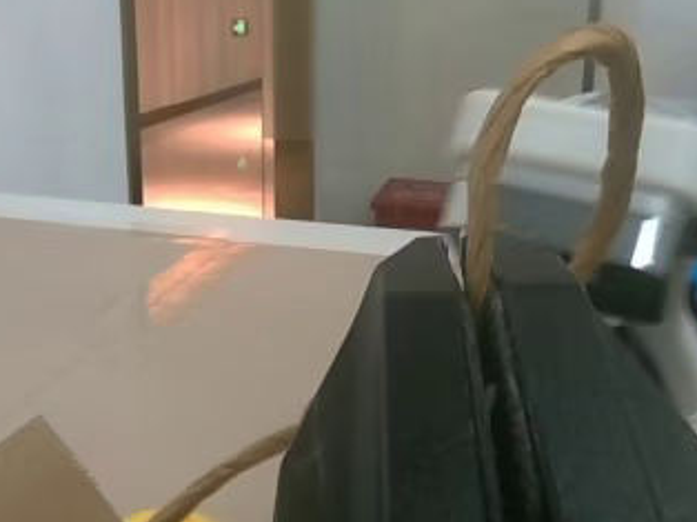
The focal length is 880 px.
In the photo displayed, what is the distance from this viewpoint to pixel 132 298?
0.68 m

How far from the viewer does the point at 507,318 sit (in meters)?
0.07

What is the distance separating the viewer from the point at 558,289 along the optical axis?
77 mm

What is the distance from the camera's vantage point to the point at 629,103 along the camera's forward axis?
91 millimetres

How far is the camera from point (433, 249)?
0.280 ft

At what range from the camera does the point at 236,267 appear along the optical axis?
76.7 cm

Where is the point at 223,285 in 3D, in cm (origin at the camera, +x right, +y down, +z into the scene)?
(-10.1, 1.9, 72.1)

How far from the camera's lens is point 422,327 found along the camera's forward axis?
0.07 m

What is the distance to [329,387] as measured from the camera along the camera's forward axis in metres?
0.07

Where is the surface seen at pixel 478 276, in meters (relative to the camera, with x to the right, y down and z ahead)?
(0.012, 0.001, 0.081)

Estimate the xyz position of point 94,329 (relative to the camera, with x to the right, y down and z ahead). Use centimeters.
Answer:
(-17.7, 4.7, 62.2)

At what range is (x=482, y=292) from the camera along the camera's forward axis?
7.9cm
